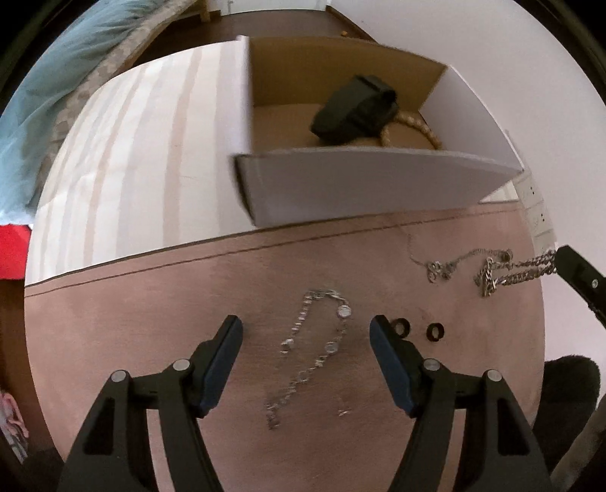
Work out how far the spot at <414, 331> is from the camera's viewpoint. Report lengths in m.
Estimated at 0.134 m.
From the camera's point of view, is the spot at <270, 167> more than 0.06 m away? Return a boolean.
True
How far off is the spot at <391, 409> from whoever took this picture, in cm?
Close to 11.9 cm.
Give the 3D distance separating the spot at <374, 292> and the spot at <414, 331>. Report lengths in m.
They're about 0.039 m apart.
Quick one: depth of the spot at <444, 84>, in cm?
The spot at <444, 84> sits about 13.8 cm away.
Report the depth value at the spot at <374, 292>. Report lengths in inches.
Approximately 5.4 in.
